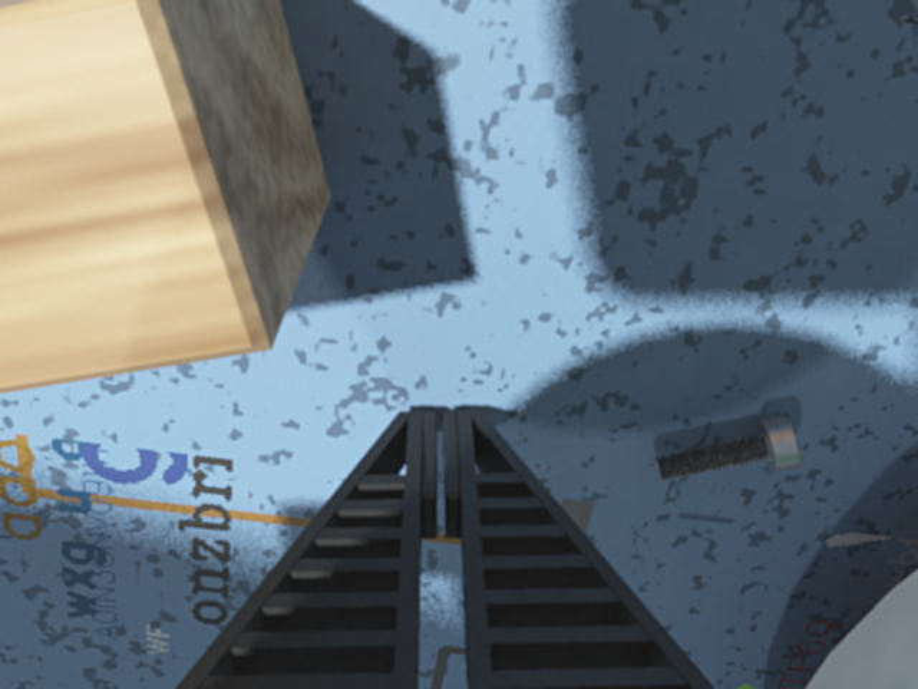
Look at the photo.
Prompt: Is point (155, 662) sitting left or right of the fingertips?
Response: Left

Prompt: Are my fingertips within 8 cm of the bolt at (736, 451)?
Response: Yes

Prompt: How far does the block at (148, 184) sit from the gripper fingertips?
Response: 6.5 cm

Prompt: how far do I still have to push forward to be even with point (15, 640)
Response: 0.5 cm

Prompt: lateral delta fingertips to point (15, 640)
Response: Left 7.2 cm

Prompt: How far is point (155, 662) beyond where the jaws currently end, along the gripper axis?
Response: 0.5 cm

